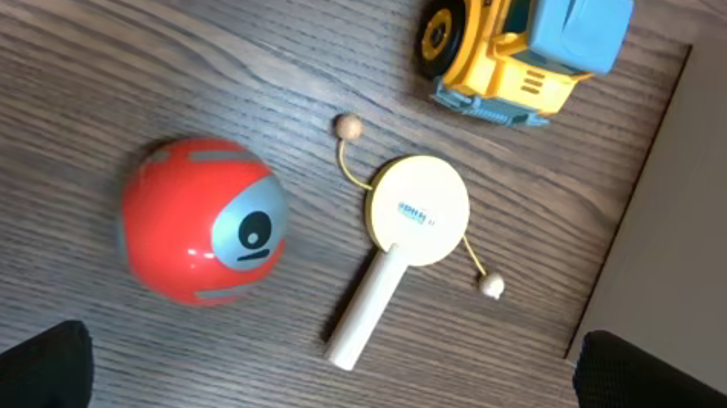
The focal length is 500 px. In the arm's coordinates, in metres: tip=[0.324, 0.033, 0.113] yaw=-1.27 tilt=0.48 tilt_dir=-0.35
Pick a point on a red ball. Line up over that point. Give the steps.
Red ball: at (204, 207)
Spot straight below the gripper: (269, 254)
Error right in the picture ≈ -0.021 m
Error up in the picture ≈ 0.017 m
Picture right, in the arm's axes = (cos(yaw), sin(yaw)) = (cos(-1.27), sin(-1.27)) = (0.296, -0.955)
Picture up, in the arm's axes = (-sin(yaw), cos(yaw)) = (0.955, 0.296)
Move = error right × picture right + error up × picture up = -0.021 × (0.296, -0.955) + 0.017 × (0.955, 0.296) = (0.010, 0.025) m
New position = tip + move = (0.324, 0.033) + (0.010, 0.025) = (0.334, 0.058) m
Distance to move = √(0.010² + 0.025²) = 0.027 m
Lined up to begin with (within 0.02 m)? 0.027 ≥ 0.02, so no
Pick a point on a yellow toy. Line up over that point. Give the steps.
Yellow toy: at (524, 32)
Spot straight below the gripper: (269, 254)
Error right in the picture ≈ 0.090 m
Error up in the picture ≈ 0.077 m
Picture right, in the arm's axes = (cos(yaw), sin(yaw)) = (cos(-1.27), sin(-1.27)) = (0.296, -0.955)
Picture up, in the arm's axes = (-sin(yaw), cos(yaw)) = (0.955, 0.296)
Move = error right × picture right + error up × picture up = 0.090 × (0.296, -0.955) + 0.077 × (0.955, 0.296) = (0.100, -0.063) m
New position = tip + move = (0.324, 0.033) + (0.100, -0.063) = (0.424, -0.030) m
Distance to move = √(0.100² + (-0.063)²) = 0.118 m
Lined up to begin with (within 0.02 m)? 0.118 ≥ 0.02, so no
